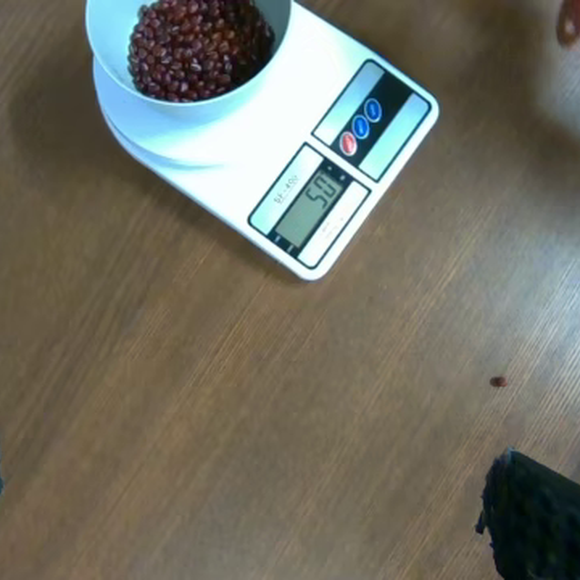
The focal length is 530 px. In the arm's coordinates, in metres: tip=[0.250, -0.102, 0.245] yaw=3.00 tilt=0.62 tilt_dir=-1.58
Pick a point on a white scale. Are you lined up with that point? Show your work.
White scale: pixel (290, 166)
Spot straight below the gripper: (283, 400)
Gap right in the image ≈ 0.005 m
Gap up in the image ≈ 0.153 m
Image right, in the arm's axes = (cos(yaw), sin(yaw)) = (cos(3.00), sin(3.00)) = (-0.990, 0.141)
Image up, in the arm's axes = (-sin(yaw), cos(yaw)) = (-0.141, -0.990)
Move = gap right · image right + gap up · image up = 0.005 · (-0.990, 0.141) + 0.153 · (-0.141, -0.990) = (-0.027, -0.151) m
Target = tip + move = (0.250, -0.102) + (-0.027, -0.151) = (0.223, -0.253) m
Length of the move = √((-0.027)² + (-0.151)²) = 0.153 m
Lined up (within 0.02 m)? 0.153 ≥ 0.02, so no
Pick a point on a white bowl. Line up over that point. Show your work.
White bowl: pixel (205, 111)
Spot straight below the gripper: (283, 400)
Gap right in the image ≈ -0.044 m
Gap up in the image ≈ 0.169 m
Image right, in the arm's axes = (cos(yaw), sin(yaw)) = (cos(3.00), sin(3.00)) = (-0.990, 0.141)
Image up, in the arm's axes = (-sin(yaw), cos(yaw)) = (-0.141, -0.990)
Move = gap right · image right + gap up · image up = -0.044 · (-0.990, 0.141) + 0.169 · (-0.141, -0.990) = (0.020, -0.174) m
Target = tip + move = (0.250, -0.102) + (0.020, -0.174) = (0.270, -0.276) m
Length of the move = √(0.020² + (-0.174)²) = 0.175 m
Already lined up (within 0.02 m)? 0.175 ≥ 0.02, so no
